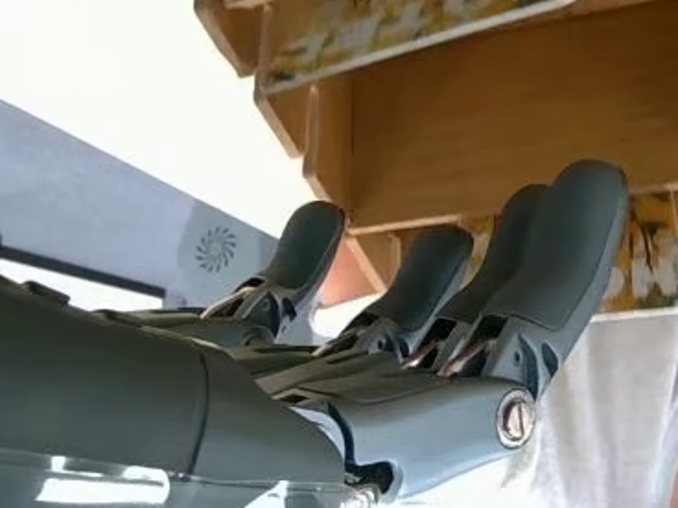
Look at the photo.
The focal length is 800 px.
The spot seen at <647, 262> is how far from the camera?

Approx. 158 mm

is pixel <56, 57> more distant from the lens than pixel <627, 267>
(Y/N)

Y

Estimate the distance from the camera to pixel <81, 103>.

Approx. 395 mm

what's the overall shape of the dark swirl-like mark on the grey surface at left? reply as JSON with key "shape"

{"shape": "round"}

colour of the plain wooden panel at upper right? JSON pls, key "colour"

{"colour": "brown"}

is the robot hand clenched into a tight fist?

No, its fingers are extended.

Report the depth value at pixel <382, 229>.

Approx. 195 mm

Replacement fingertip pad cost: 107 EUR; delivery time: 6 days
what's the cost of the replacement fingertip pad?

107 EUR

